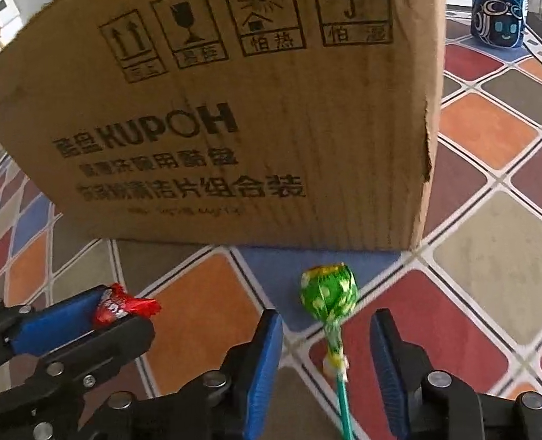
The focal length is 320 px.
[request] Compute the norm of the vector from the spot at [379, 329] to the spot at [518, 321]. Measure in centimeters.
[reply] 7.6 centimetres
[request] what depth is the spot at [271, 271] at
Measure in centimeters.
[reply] 16.4 centimetres
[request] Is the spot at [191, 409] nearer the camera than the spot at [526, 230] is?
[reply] yep
